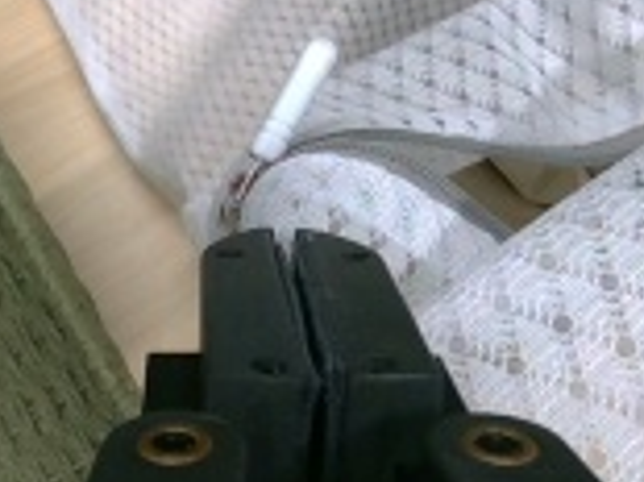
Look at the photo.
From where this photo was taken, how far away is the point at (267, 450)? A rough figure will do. Depth: 0.09 m.
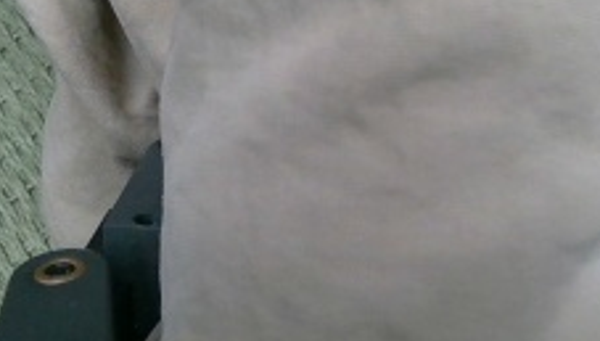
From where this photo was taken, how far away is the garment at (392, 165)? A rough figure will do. Depth: 0.06 m.
